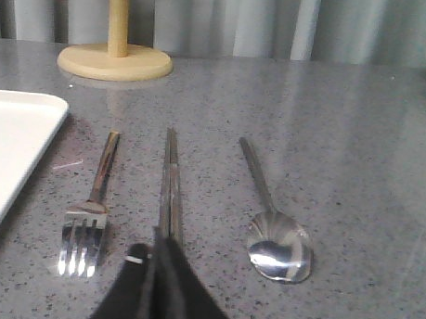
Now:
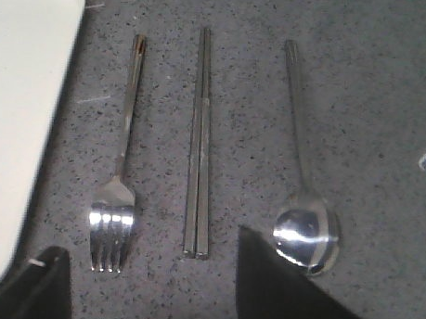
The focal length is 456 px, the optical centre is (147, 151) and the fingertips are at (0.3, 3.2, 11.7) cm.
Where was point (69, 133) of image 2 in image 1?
[45, 185]
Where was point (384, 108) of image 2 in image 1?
[333, 176]
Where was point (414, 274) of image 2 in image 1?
[393, 282]
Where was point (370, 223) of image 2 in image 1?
[340, 246]
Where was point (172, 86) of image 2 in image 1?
[143, 160]
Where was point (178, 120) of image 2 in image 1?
[149, 179]
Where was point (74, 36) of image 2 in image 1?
[56, 127]
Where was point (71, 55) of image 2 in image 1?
[51, 137]
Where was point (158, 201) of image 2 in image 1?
[130, 229]
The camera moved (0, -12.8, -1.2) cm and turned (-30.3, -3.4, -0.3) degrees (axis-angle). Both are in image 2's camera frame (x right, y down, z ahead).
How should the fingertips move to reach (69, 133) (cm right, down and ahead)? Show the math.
In image 1: (45, 185)
Lens distortion: small
With the camera's turn undone = (45, 185) rotated by (30.3, 3.4, 0.3) degrees = (65, -71)
Shift in y = -71 - 133 = -204 px
Pixels from centre = -71 - 151 = -222 px
Depth = (focal length * move down - pixels from centre * move ahead) / shift = (456 * (-12.8) - (-222) * (-1.2)) / (-204) = (-5836.8 - 266.4) / (-204) = -6103.2 / (-204) = 29.9 cm
Right of the camera = (x - centre x) * depth / focal length = (69 - 147) * 29.9 / 456 = -5.1 cm
Down from the camera = (y - centre y) * depth / focal length = (133 - 151) * 29.9 / 456 = -1.2 cm
Offset = (right, down, depth) - fingertips = (-5.1, -1.2, 29.9) - (0.3, 3.2, 11.7) = (-5.4, -4.4, 18.2) cm
If I closed now, would that point be between the fingertips? no
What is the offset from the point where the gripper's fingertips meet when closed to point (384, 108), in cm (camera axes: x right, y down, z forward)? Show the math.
In image 1: (333, 176)
Lens distortion: small
With the camera's turn undone = (333, 176) rotated by (30.3, 3.4, 0.3) degrees = (392, -85)
Shift in y = -85 - 108 = -193 px
Pixels from centre = -85 - 151 = -236 px
Depth = (focal length * move down - pixels from centre * move ahead) / shift = (456 * (-12.8) - (-236) * (-1.2)) / (-193) = (-5836.8 - 283.2) / (-193) = -6120 / (-193) = 31.7 cm
Right of the camera ~ 16.3 cm
Down from the camera ~ -3.0 cm
Offset = (right, down, depth) - fingertips = (16.3, -3.0, 31.7) - (0.3, 3.2, 11.7) = (16.0, -6.2, 20.0) cm
If I closed now, would that point be between the fingertips? no
